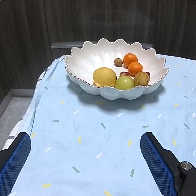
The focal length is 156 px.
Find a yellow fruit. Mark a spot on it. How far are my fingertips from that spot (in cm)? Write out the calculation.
Where the fingertips would meet: at (84, 132), depth ≈ 13.1 cm
Yellow fruit: at (104, 76), depth ≈ 36.7 cm
Forward = object depth − fingertip depth = 36.7 − 13.1 = 23.6 cm
Right of the fingertips ≈ 4.6 cm
Down from the fingertips ≈ -7.1 cm
Distance = √(forward² + right² + down²) = √(23.6² + 4.6² + (-7.1)²) = 25.1 cm
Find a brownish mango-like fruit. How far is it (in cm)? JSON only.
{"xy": [141, 79], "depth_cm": 34.5}
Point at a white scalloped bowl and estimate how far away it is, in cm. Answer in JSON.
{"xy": [87, 61], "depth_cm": 48.6}
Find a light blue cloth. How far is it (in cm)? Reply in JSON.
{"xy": [112, 160], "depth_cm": 25.0}
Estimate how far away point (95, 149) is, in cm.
27.1
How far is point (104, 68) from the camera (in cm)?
37.9
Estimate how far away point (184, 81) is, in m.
0.42
